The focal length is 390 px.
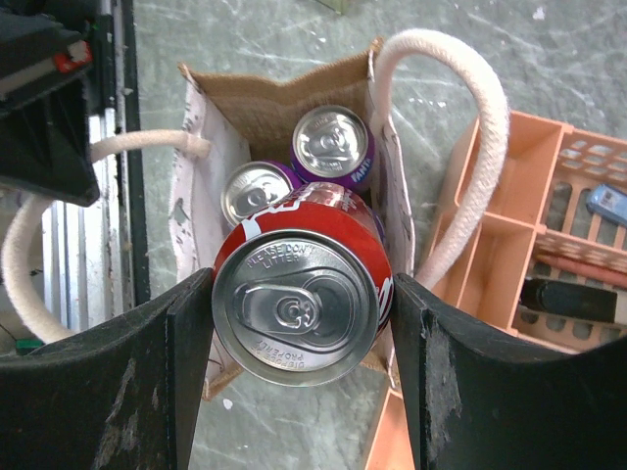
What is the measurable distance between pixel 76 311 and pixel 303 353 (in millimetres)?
382

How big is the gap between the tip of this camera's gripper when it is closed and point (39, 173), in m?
0.139

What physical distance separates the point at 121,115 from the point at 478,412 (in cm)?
47.2

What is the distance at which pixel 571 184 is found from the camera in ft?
1.193

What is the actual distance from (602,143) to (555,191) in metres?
0.082

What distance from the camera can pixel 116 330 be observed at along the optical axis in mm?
84

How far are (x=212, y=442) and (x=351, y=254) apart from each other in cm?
34.7

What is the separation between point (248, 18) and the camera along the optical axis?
16.60 inches

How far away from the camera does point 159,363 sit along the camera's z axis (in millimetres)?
84

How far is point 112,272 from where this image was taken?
1.344 feet

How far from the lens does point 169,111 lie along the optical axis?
41.9cm

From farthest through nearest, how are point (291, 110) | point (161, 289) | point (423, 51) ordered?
point (161, 289), point (291, 110), point (423, 51)

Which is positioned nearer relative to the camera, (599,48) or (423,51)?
(423,51)

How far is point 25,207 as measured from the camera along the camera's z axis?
191 mm

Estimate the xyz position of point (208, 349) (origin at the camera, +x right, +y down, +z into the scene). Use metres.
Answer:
(-0.037, 0.038, 0.124)

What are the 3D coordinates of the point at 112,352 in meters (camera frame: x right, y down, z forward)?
(-0.036, 0.021, 0.067)

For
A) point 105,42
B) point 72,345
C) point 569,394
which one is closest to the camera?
point 569,394

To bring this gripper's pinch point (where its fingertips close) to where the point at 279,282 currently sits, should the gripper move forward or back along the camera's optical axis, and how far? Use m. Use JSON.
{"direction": "back", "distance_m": 0.028}

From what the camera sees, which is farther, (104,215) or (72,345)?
(104,215)

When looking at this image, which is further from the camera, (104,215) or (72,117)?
(104,215)

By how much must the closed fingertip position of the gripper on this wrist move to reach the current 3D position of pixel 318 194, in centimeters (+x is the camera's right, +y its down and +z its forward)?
(0.2, -3.2, 0.2)

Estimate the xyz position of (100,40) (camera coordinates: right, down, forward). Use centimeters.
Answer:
(-25.1, -21.9, 43.4)

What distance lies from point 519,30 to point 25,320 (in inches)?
18.50

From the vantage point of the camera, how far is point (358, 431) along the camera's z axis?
0.364 metres

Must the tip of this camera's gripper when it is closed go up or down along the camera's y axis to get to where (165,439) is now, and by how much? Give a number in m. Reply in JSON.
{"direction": "down", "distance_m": 0.031}

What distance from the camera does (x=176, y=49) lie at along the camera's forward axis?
1.400 feet

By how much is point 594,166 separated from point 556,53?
132mm
